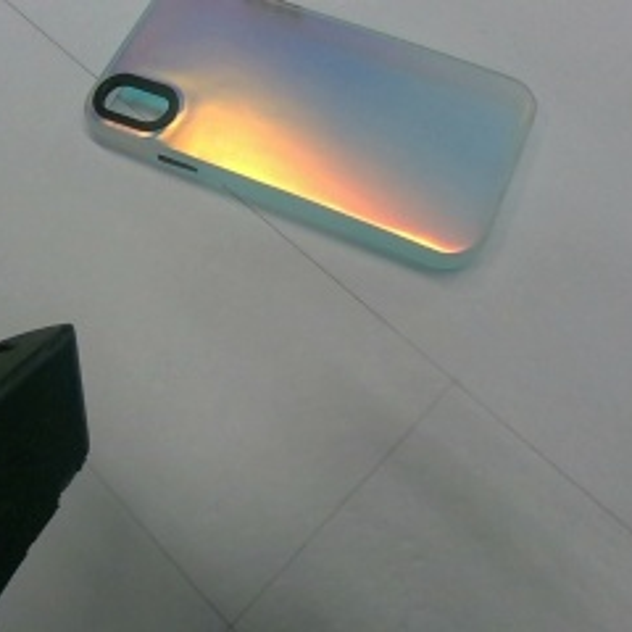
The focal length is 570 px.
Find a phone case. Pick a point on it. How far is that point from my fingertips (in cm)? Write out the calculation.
Where the fingertips would meet: at (357, 348), depth ≈ 11.2 cm
Phone case: at (354, 130), depth ≈ 19.3 cm
Forward = object depth - fingertip depth = 19.3 - 11.2 = 8.1 cm
Right of the fingertips ≈ 0.5 cm
Down from the fingertips ≈ -6.9 cm
Distance = √(forward² + right² + down²) = √(8.1² + 0.5² + (-6.9)²) = 10.7 cm
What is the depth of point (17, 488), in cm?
7.2
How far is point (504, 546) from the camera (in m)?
0.155
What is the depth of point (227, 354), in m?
0.178
